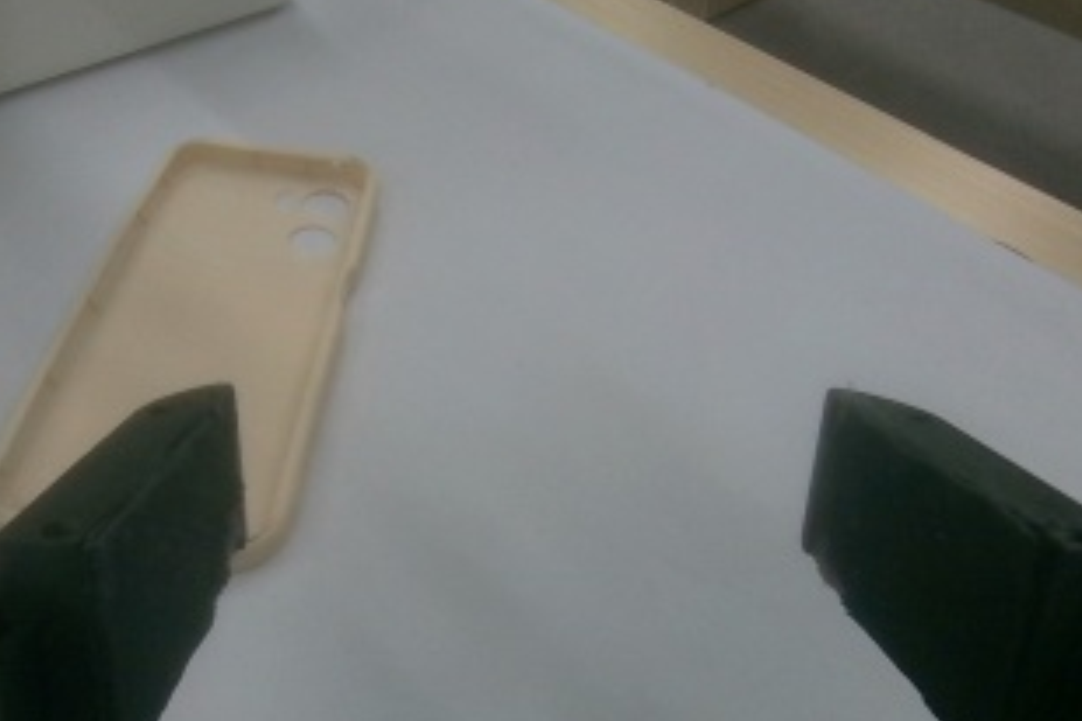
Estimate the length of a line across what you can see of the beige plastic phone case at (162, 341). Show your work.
Real span ≈ 8.4 cm
Edge pixels: (75, 318), (322, 385)
Apparent span = sqrt((322 - 75)^2 + (385 - 318)^2) = 256 px
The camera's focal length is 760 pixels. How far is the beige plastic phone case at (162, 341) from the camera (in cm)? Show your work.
Distance from the camera = focal length * real span / apparent span = 760 * 8.4 / 256 = 24.9 cm
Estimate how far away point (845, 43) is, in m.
1.881
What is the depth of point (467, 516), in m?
0.213
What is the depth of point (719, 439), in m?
0.237
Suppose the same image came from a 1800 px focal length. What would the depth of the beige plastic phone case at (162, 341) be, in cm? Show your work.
Distance from the camera = focal length * real span / apparent span = 1800 * 8.4 / 256 = 59.1 cm
